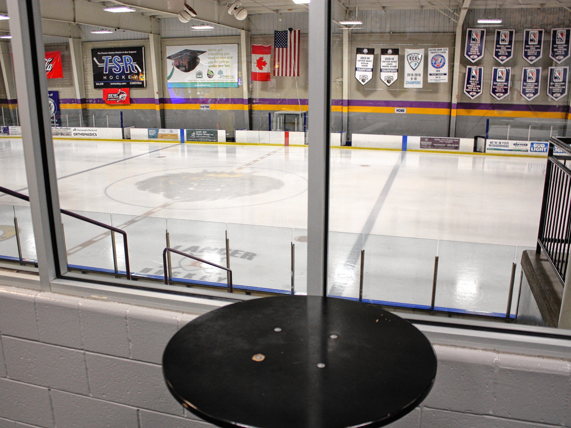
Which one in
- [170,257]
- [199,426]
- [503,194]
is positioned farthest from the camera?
[503,194]

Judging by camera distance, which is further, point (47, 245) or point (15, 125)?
point (15, 125)

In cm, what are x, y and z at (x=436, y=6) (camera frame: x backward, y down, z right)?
(-1771, -755, 551)

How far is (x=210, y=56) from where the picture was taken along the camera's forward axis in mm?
21997

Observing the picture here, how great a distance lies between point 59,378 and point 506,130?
59.0 feet

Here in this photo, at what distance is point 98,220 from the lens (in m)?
5.62

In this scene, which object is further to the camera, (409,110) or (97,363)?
(409,110)

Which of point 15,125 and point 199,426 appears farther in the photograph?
point 15,125

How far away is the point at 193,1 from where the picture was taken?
17.9m

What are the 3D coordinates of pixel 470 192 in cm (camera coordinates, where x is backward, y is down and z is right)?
(-1148, -51, 437)

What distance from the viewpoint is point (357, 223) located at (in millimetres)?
9123

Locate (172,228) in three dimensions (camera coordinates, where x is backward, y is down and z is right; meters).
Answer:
(-5.90, 0.17, -1.38)

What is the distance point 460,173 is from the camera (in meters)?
13.7

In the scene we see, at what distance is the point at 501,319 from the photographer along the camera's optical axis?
4650 mm

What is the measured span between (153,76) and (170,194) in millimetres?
13451

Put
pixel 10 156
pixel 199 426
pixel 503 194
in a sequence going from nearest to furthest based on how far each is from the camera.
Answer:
1. pixel 199 426
2. pixel 503 194
3. pixel 10 156

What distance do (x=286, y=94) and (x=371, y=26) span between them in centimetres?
461

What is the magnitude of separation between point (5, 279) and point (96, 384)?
0.79 metres

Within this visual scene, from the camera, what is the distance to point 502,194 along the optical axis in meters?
11.2

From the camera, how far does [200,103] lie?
892 inches

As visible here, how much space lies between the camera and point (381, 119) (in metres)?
19.7

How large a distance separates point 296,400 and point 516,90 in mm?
19677

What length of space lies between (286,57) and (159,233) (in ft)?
40.8
